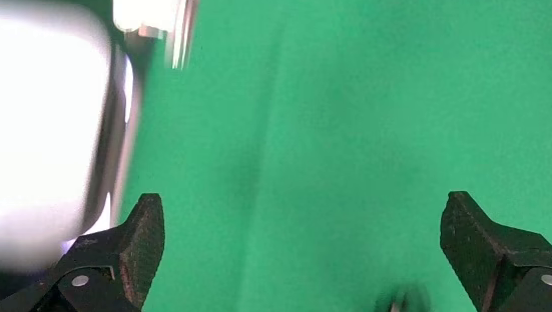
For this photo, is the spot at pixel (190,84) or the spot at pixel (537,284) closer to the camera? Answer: The spot at pixel (537,284).
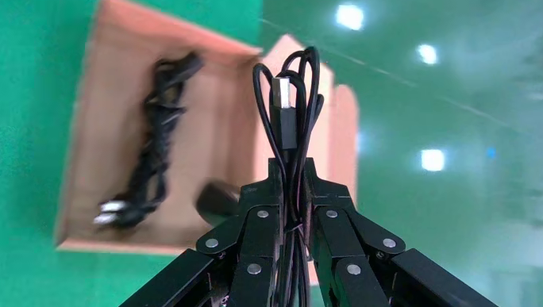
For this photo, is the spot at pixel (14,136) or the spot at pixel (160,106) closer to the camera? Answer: The spot at pixel (14,136).
